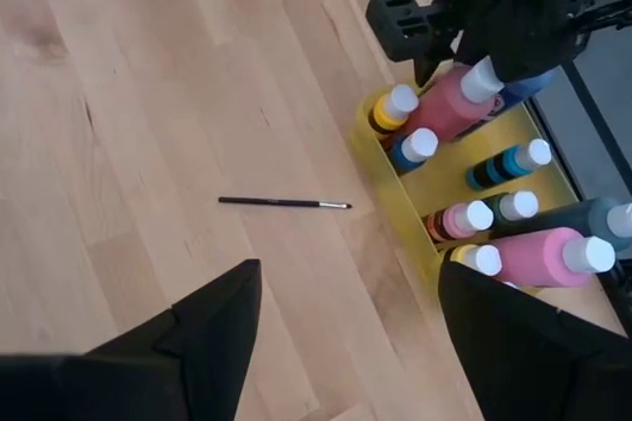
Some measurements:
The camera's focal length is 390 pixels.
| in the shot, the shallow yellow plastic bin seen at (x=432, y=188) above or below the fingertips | Above. |
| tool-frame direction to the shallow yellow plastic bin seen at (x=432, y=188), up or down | Down. |
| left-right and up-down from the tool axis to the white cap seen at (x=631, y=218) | 9.5 inches right; 2.3 inches down. |
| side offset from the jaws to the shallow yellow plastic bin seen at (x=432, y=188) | 4.8 inches right. |
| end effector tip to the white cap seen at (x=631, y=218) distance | 12.4 inches. |
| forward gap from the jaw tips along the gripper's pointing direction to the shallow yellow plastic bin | 13.4 inches. |
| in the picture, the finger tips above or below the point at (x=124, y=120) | Below. |
